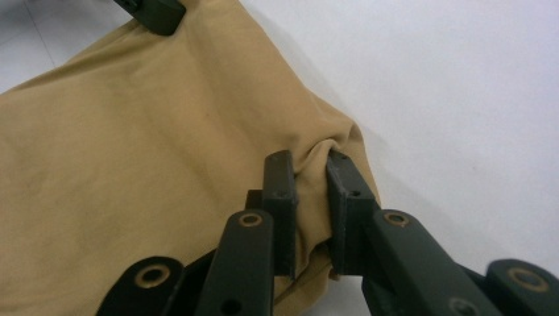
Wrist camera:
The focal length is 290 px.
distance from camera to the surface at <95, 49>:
17 centimeters
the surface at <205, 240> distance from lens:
10 centimeters
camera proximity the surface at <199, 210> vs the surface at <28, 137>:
the surface at <199, 210>
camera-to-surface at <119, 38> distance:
17 centimeters
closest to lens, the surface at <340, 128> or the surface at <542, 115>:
the surface at <340, 128>
